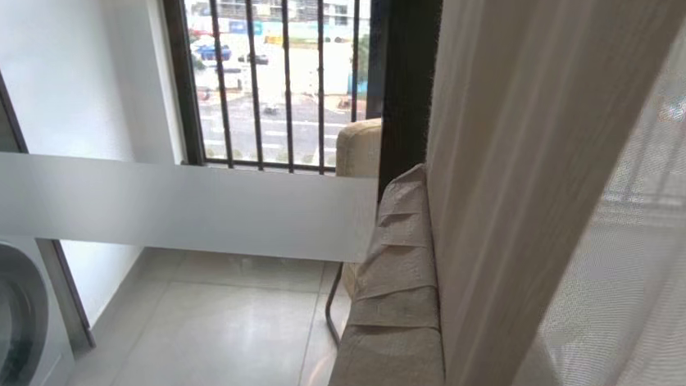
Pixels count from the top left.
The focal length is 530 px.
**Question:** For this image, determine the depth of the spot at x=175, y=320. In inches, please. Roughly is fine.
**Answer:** 72 inches

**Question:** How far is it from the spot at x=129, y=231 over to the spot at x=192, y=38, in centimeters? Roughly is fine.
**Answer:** 162 centimeters

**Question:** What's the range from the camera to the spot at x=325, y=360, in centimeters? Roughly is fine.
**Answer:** 171 centimeters

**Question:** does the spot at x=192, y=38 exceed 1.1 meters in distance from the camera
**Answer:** Yes

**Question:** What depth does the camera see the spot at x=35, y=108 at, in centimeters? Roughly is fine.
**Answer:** 142 centimeters

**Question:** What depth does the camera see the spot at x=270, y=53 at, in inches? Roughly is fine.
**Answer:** 73 inches

